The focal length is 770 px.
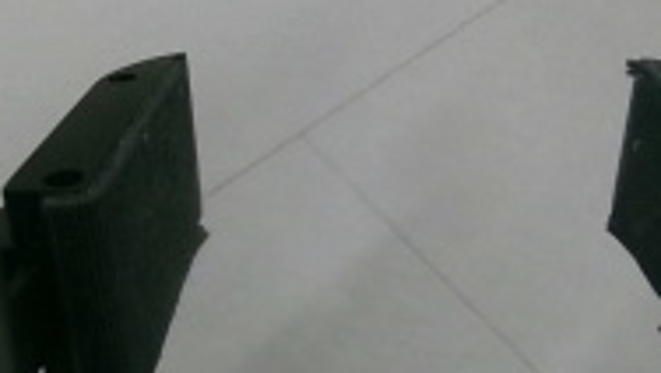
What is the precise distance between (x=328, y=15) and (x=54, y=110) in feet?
0.222

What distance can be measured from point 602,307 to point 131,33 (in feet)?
0.402

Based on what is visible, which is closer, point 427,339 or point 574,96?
point 427,339

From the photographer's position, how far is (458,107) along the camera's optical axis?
0.572 feet

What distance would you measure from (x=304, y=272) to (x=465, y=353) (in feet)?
0.116

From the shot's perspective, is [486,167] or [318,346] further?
[486,167]

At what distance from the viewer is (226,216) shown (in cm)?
15.9

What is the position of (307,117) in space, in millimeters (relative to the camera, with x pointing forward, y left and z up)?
(172, 5, 15)

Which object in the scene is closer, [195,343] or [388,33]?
[195,343]

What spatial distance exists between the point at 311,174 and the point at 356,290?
28 millimetres

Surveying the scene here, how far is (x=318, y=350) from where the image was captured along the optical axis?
14.4 centimetres

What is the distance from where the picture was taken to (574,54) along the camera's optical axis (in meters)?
0.183

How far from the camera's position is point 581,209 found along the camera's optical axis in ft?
0.528

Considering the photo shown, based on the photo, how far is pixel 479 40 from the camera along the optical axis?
0.607ft

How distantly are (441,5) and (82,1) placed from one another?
3.47 inches

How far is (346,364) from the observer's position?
0.143m

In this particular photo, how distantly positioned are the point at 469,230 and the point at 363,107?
0.038 m

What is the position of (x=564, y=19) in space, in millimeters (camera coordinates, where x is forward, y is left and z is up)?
(189, -59, 42)

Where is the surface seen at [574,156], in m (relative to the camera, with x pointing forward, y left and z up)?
(0.168, -0.055, 0.007)

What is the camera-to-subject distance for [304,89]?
17.6cm

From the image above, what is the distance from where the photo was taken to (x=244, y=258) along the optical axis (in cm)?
15.4
